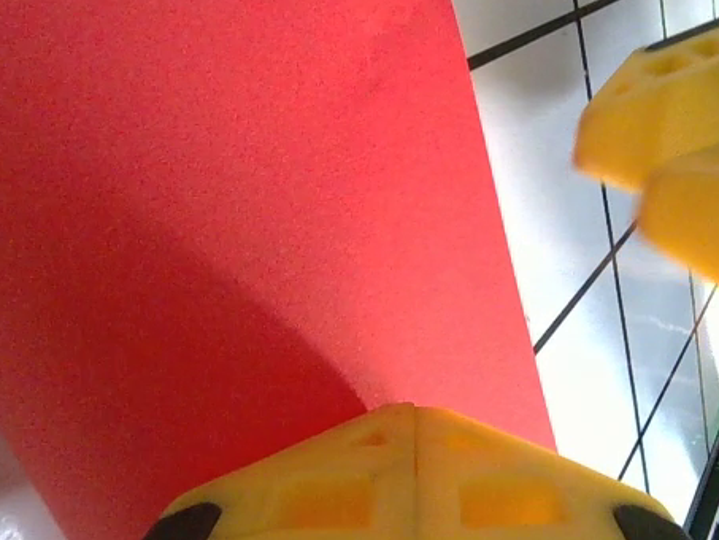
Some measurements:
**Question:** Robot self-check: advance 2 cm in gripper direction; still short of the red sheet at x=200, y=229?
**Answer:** yes

